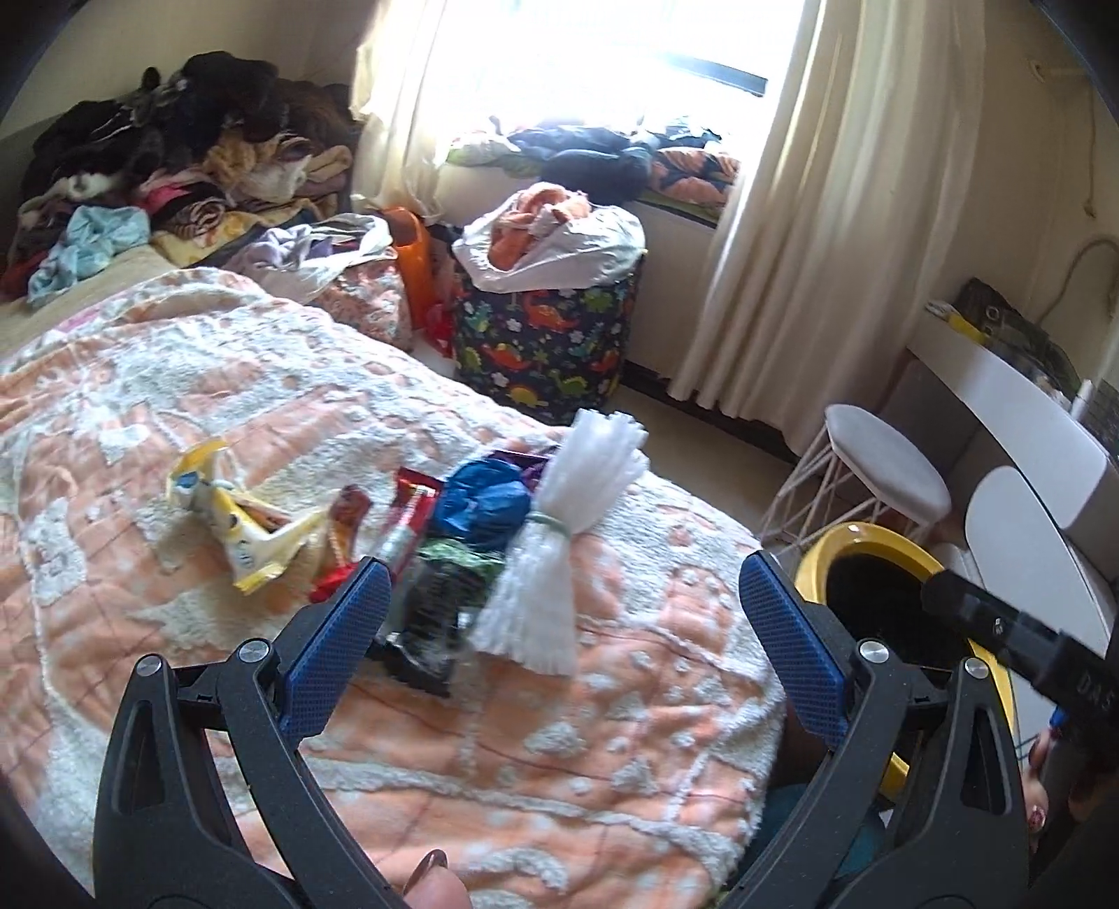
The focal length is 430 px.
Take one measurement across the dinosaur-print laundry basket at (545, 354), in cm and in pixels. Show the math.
Real size ≈ 51.3 cm
Edge pixels: (452, 345), (627, 342)
Size in pixels = √((627 - 452)² + (345 - 342)²) = 175 px
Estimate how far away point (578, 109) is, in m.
1.38
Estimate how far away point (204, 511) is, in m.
0.17
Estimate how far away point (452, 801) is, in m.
0.12
